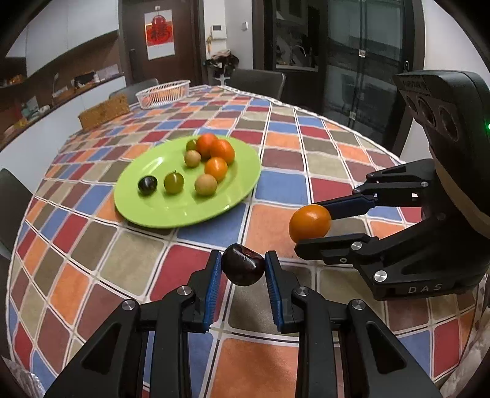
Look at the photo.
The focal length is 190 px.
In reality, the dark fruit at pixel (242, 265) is 2.9 cm wide.
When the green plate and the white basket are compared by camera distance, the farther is the white basket.
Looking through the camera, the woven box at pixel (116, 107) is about 62.5 cm away.
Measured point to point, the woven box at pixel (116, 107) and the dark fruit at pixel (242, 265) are 91.8 cm apart.
